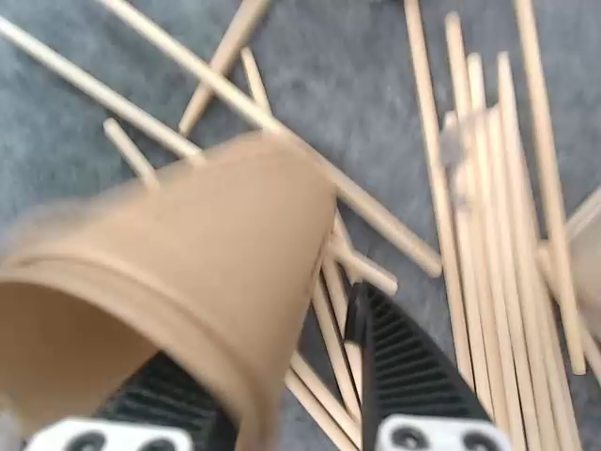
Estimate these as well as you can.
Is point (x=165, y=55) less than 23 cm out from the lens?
yes
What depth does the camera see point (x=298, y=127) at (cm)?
17.7
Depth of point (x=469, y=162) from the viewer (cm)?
17.3
